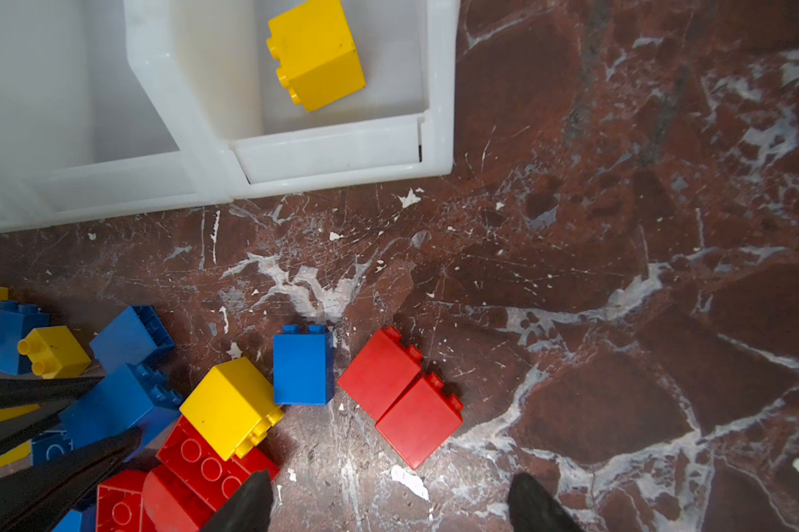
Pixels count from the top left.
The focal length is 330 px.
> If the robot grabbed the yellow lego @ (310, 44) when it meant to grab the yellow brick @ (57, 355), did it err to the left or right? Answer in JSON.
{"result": "right"}
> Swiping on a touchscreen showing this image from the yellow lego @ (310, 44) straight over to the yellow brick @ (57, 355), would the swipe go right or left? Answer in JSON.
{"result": "left"}
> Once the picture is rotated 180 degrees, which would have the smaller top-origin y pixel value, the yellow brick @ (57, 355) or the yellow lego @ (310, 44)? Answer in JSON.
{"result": "the yellow brick"}
